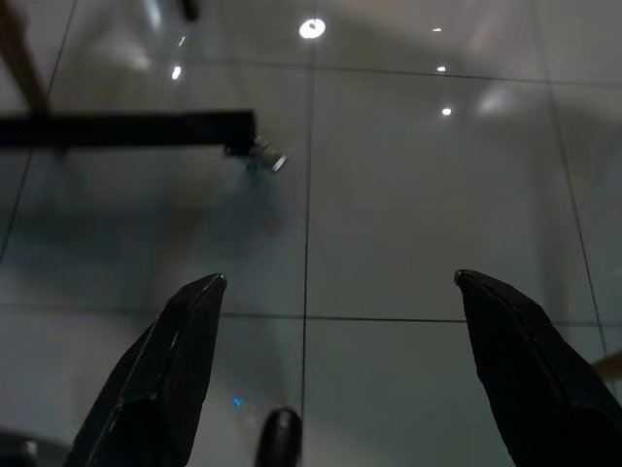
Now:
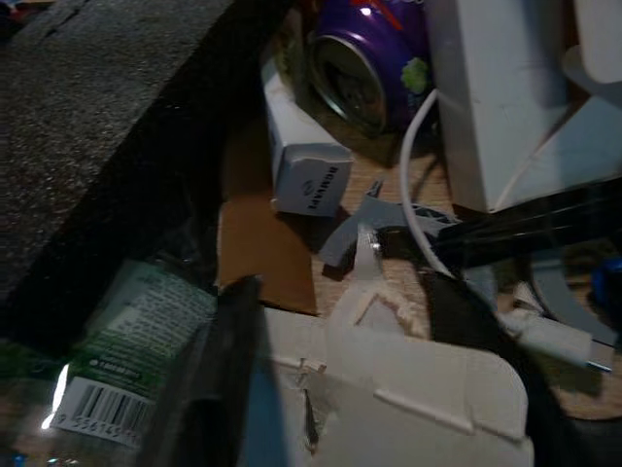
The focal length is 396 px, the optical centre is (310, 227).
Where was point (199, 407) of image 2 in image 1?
on the gripper
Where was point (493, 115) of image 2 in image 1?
out of view
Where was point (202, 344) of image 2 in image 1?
on the gripper
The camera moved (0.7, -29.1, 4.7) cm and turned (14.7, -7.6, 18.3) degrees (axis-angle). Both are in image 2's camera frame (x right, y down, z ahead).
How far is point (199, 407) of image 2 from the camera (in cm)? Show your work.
In image 1: it moves with the camera, so can't triangulate
Depth ≈ 6.9 cm
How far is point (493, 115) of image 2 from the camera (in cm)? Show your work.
In image 1: out of view, so can't triangulate
Depth ≈ 11.3 cm
